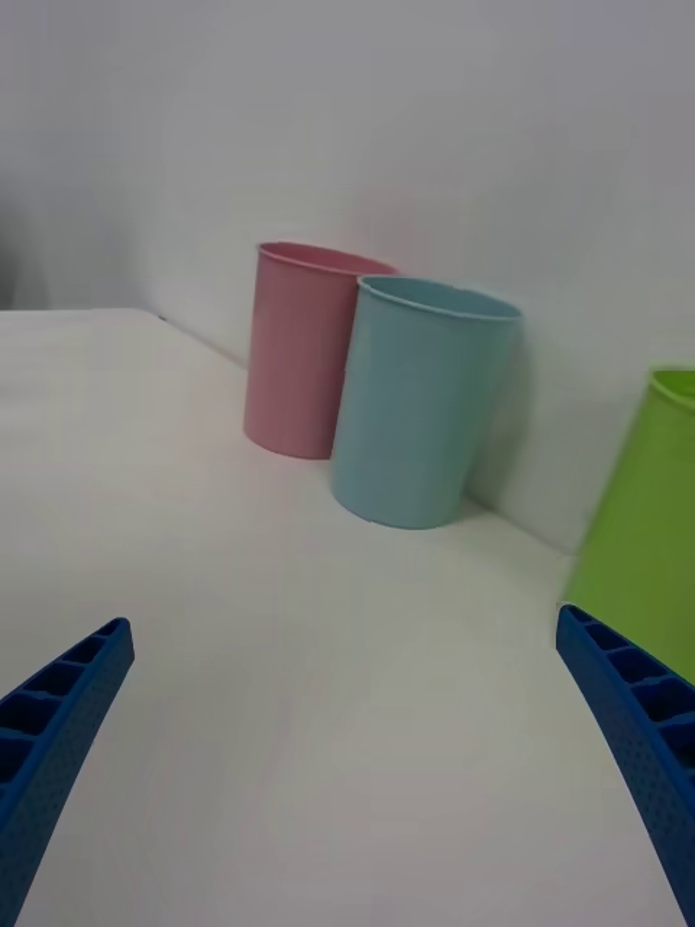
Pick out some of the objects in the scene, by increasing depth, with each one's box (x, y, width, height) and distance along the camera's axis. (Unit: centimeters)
green cup: [565, 369, 130, 315]; 39.6 cm
light blue cup: [332, 275, 189, 254]; 50.0 cm
pink cup: [243, 242, 154, 217]; 59.0 cm

